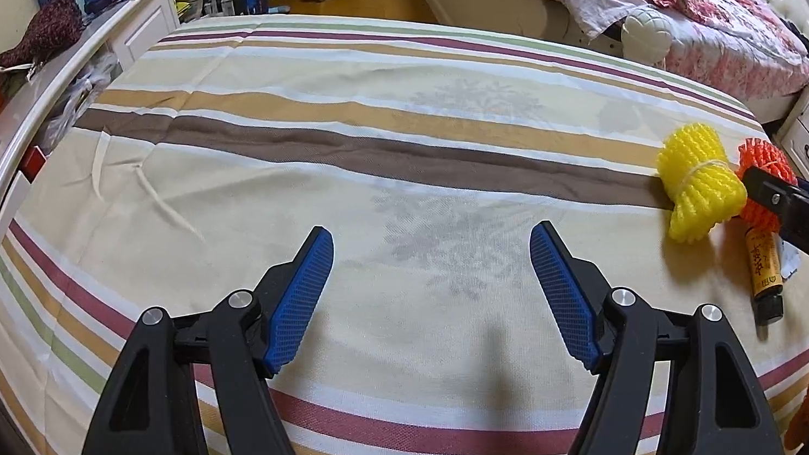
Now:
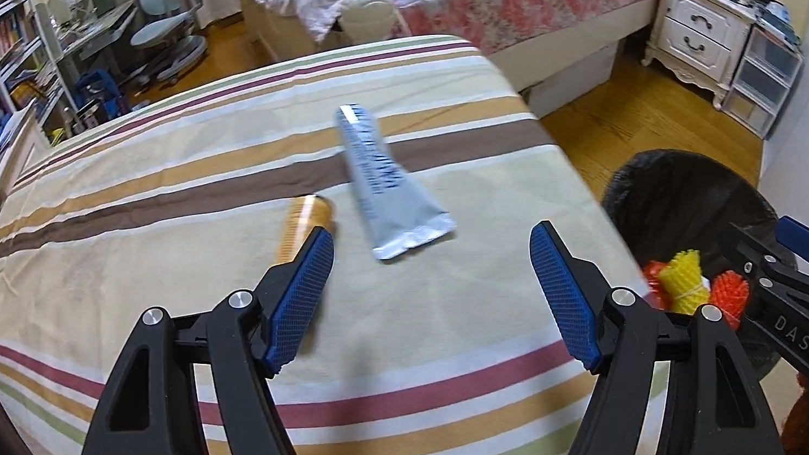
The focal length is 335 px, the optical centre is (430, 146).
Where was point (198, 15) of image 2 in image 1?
out of view
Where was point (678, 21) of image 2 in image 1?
[806, 127]
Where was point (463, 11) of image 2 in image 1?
[693, 62]
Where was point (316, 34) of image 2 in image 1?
[589, 28]
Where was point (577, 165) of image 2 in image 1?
hidden
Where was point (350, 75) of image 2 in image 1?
[708, 112]
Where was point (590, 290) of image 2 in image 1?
on the gripper
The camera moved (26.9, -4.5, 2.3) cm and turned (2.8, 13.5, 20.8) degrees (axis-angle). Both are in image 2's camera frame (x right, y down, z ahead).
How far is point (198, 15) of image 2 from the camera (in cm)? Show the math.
In image 1: out of view, so can't triangulate
Estimated depth ≈ 204.7 cm
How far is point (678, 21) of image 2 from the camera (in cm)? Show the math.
In image 1: (806, 127)
Lens distortion: too large to triangulate
Estimated depth ≈ 125.8 cm
